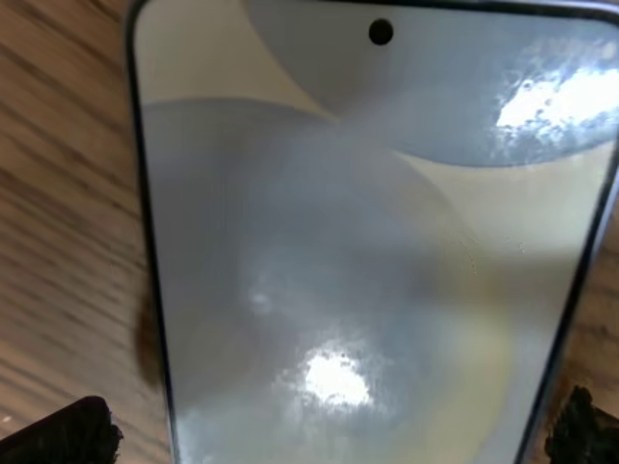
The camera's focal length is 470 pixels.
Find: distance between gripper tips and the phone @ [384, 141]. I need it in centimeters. 5.7 cm.
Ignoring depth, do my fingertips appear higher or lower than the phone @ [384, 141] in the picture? Lower.
